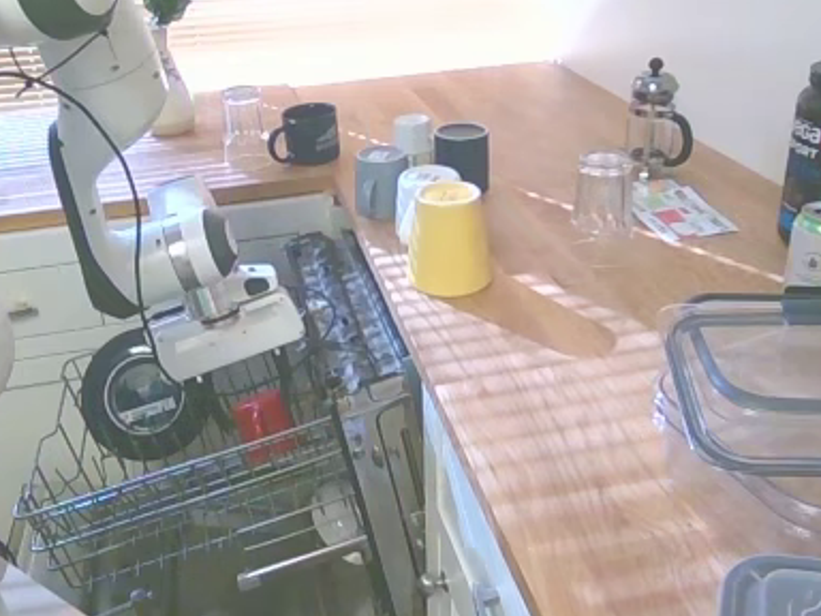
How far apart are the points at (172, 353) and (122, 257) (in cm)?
19.9
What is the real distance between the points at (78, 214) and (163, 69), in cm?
18.8
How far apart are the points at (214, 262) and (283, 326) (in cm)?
18.1
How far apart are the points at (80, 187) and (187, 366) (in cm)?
32.5
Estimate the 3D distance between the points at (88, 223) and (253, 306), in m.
0.27
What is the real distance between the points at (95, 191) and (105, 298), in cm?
13.0
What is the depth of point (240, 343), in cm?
111.2
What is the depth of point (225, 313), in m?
1.10
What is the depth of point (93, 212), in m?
0.91
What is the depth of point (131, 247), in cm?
96.6
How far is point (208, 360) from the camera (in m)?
1.11
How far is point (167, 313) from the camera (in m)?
1.10
